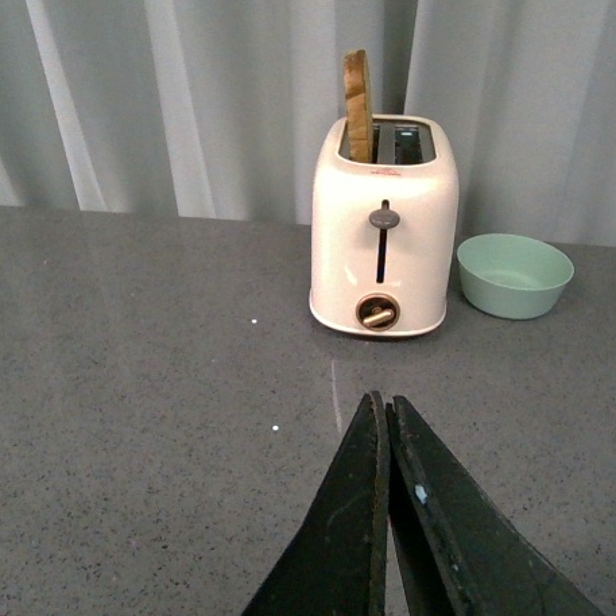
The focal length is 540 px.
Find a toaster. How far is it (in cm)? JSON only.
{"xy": [384, 212], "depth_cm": 42.3}
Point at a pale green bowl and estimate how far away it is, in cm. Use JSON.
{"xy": [502, 291], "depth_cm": 52.8}
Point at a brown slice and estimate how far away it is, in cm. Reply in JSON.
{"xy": [357, 96], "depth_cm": 47.1}
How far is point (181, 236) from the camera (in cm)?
71.4
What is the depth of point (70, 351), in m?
0.51
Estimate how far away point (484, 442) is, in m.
0.41
